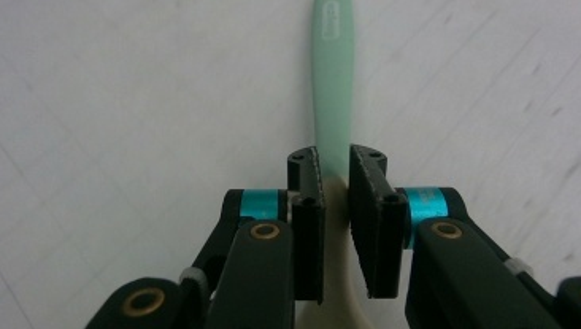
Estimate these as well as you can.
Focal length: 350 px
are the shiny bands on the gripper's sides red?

no, they're bright blue

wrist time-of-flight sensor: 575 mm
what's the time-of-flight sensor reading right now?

the time-of-flight sensor reads 575 mm.

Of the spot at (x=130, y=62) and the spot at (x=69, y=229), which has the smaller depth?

The spot at (x=69, y=229)

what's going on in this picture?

a black two-fingered gripper is positioned around a utensil with a mint-green handle and a cream-coloured end, lying on a pale, marked surface.

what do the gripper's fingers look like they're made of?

black plastic or rubber, it seems

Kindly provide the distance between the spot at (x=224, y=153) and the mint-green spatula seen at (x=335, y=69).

Around 5.6 cm

